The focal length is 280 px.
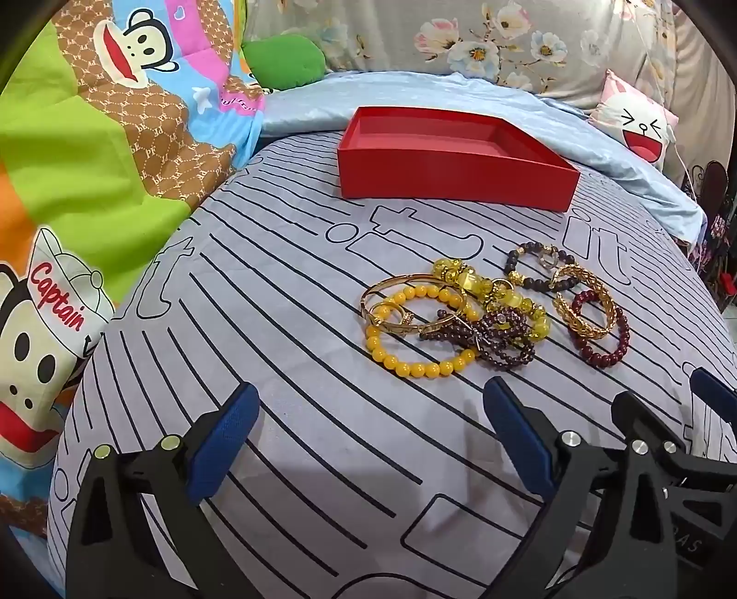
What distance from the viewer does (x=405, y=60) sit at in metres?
0.835

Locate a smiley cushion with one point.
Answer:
(638,125)

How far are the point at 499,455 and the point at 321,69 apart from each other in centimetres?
122.4

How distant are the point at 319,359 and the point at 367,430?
0.150 ft

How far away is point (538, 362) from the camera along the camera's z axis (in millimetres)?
137

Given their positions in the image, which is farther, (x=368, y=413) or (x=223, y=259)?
(x=223, y=259)

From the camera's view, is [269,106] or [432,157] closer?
[432,157]

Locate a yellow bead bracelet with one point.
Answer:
(417, 369)

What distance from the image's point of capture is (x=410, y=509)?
9.3 centimetres

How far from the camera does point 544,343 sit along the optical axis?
0.145m

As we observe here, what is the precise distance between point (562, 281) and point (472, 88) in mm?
982

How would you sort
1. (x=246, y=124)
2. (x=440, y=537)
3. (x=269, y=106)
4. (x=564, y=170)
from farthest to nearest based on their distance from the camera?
(x=269, y=106) → (x=246, y=124) → (x=564, y=170) → (x=440, y=537)

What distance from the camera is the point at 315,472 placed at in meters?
0.105

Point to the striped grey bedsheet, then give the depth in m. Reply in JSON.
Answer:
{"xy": [277, 323], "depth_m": 0.160}

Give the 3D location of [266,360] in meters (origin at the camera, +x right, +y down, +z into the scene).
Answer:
(-0.055, 0.033, 0.144)

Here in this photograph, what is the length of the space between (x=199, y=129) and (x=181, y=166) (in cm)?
9.7

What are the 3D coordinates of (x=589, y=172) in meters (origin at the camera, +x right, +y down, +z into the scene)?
(0.400, -0.230, 0.357)

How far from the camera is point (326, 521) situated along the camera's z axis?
0.090m

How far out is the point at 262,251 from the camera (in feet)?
0.670

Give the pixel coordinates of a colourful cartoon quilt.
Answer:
(92,161)

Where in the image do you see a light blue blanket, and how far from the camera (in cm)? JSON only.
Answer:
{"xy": [507, 102], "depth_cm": 63.8}

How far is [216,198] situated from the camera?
0.276 metres

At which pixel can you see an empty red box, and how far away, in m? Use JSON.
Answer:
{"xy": [456, 178], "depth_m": 0.228}
